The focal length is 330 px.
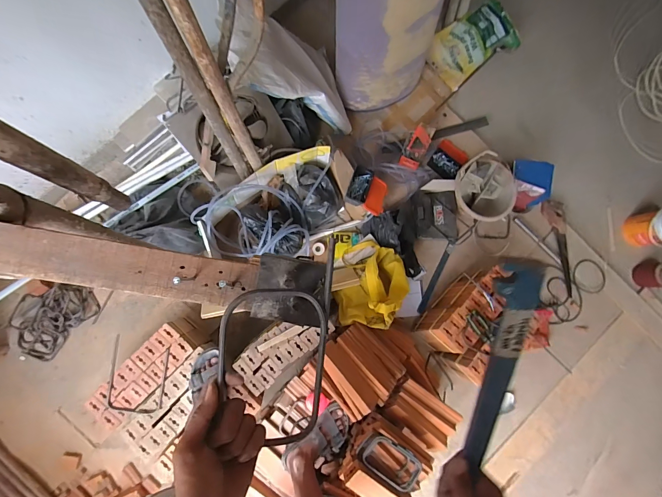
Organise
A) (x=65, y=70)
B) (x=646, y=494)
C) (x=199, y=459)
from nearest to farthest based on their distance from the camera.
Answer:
(x=199, y=459)
(x=65, y=70)
(x=646, y=494)

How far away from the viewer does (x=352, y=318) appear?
4.003 feet

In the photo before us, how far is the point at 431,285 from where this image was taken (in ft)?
4.692

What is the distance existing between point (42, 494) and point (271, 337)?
1001mm

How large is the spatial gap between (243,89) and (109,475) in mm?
1473

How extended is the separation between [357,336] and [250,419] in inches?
32.68

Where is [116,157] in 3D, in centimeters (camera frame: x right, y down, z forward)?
(-85.7, -36.5, 127.7)

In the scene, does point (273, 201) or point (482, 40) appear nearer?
point (273, 201)

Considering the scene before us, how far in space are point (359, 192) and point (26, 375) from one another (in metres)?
1.408

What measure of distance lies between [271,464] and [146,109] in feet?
4.396

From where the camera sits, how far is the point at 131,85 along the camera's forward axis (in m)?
1.101

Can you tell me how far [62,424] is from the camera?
1.158 m

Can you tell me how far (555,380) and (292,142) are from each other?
1421mm

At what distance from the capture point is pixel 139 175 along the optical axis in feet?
4.162

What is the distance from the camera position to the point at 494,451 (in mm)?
1396

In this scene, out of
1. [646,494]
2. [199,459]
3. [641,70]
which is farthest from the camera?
[641,70]

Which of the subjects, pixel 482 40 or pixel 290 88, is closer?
pixel 290 88

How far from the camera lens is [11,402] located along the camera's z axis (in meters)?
1.150

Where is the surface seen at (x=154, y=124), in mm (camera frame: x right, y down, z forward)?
(-679, -476, 1232)

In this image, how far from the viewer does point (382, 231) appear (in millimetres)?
1354

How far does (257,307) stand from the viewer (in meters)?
0.410

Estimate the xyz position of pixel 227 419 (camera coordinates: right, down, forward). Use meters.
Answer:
(-0.101, 0.167, 0.316)

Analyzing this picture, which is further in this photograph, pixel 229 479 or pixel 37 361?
pixel 37 361
